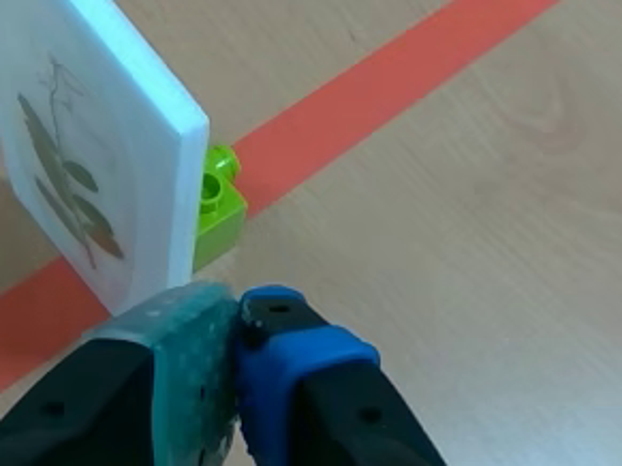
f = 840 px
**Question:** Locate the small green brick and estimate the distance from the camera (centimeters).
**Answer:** (223,199), 20 centimetres

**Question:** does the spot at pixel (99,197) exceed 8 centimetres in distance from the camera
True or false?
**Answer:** True.

